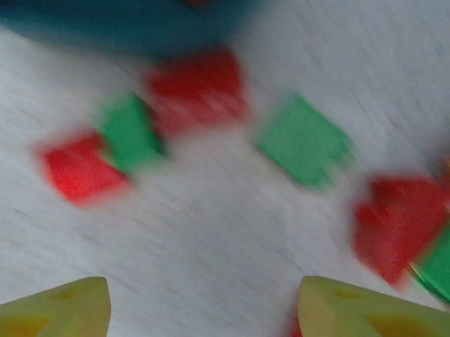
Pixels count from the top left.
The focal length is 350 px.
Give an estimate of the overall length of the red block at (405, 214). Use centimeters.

~4.9 centimeters

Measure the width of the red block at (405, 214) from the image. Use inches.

~1.2 inches

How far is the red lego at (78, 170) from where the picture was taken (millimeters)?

~162 millimeters

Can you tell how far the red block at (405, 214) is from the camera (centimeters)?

~14.4 centimeters

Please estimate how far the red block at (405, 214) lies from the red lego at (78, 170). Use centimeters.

~14.6 centimeters

